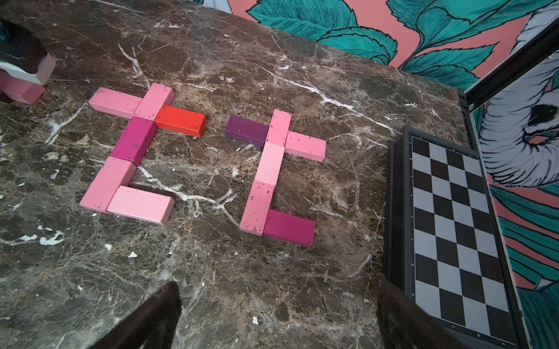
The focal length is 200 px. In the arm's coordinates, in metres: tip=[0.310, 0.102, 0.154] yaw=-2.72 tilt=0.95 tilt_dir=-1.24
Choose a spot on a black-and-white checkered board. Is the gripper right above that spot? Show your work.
Black-and-white checkered board: at (461, 293)
Where the gripper would land: (260, 289)
Gap right in the image: about 0.221 m
Gap up in the image: about -0.001 m
Image right, in the arm's axes = (cos(yaw), sin(yaw)) = (cos(-2.72), sin(-2.72)) = (-0.912, -0.409)
Image up, in the arm's axes = (-sin(yaw), cos(yaw)) = (0.409, -0.912)
Move = gap right * image right + gap up * image up = 0.221 * (-0.912, -0.409) + (-0.001) * (0.409, -0.912) = (-0.202, -0.089) m
New position = tip + move = (0.310, 0.102) + (-0.202, -0.089) = (0.108, 0.013) m
Distance to move = sqrt((-0.202)^2 + (-0.089)^2) = 0.221 m
Lined up (within 0.02 m)? 0.221 >= 0.02, so no
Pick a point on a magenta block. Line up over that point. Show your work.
Magenta block: at (131, 148)
Where the gripper would land: (260, 289)
Gap right in the image: about -0.172 m
Gap up in the image: about 0.145 m
Image right, in the arm's axes = (cos(yaw), sin(yaw)) = (cos(-2.72), sin(-2.72)) = (-0.912, -0.409)
Image up, in the arm's axes = (-sin(yaw), cos(yaw)) = (0.409, -0.912)
Move = gap right * image right + gap up * image up = -0.172 * (-0.912, -0.409) + 0.145 * (0.409, -0.912) = (0.216, -0.062) m
New position = tip + move = (0.310, 0.102) + (0.216, -0.062) = (0.526, 0.040) m
Distance to move = sqrt(0.216^2 + (-0.062)^2) = 0.225 m
Lined up already (within 0.02 m)? 0.225 >= 0.02, so no
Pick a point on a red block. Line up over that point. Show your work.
Red block: at (179, 120)
Where the gripper would land: (260, 289)
Gap right in the image: about -0.125 m
Gap up in the image: about 0.193 m
Image right, in the arm's axes = (cos(yaw), sin(yaw)) = (cos(-2.72), sin(-2.72)) = (-0.912, -0.409)
Image up, in the arm's axes = (-sin(yaw), cos(yaw)) = (0.409, -0.912)
Move = gap right * image right + gap up * image up = -0.125 * (-0.912, -0.409) + 0.193 * (0.409, -0.912) = (0.193, -0.125) m
New position = tip + move = (0.310, 0.102) + (0.193, -0.125) = (0.503, -0.023) m
Distance to move = sqrt(0.193^2 + (-0.125)^2) = 0.230 m
Lined up already (within 0.02 m)? 0.230 >= 0.02, so no
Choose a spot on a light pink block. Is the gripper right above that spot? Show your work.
Light pink block: at (136, 204)
Where the gripper would land: (260, 289)
Gap right in the image: about -0.146 m
Gap up in the image: about 0.078 m
Image right, in the arm's axes = (cos(yaw), sin(yaw)) = (cos(-2.72), sin(-2.72)) = (-0.912, -0.409)
Image up, in the arm's axes = (-sin(yaw), cos(yaw)) = (0.409, -0.912)
Move = gap right * image right + gap up * image up = -0.146 * (-0.912, -0.409) + 0.078 * (0.409, -0.912) = (0.165, -0.011) m
New position = tip + move = (0.310, 0.102) + (0.165, -0.011) = (0.475, 0.091) m
Distance to move = sqrt(0.165^2 + (-0.011)^2) = 0.165 m
Lined up (within 0.02 m)? 0.165 >= 0.02, so no
